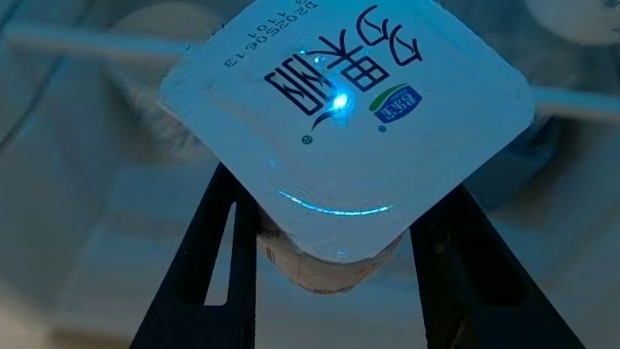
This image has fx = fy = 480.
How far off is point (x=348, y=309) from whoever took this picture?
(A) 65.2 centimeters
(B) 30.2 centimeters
B
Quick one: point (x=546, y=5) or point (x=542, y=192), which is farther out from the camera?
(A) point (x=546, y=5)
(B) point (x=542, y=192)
B
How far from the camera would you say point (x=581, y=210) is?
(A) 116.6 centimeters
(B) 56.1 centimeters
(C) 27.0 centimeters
C
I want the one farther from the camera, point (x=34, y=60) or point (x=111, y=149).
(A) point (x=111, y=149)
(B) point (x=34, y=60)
A
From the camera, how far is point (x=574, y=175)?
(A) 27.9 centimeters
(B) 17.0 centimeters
A
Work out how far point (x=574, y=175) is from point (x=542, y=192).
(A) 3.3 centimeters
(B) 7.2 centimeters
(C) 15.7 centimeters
A
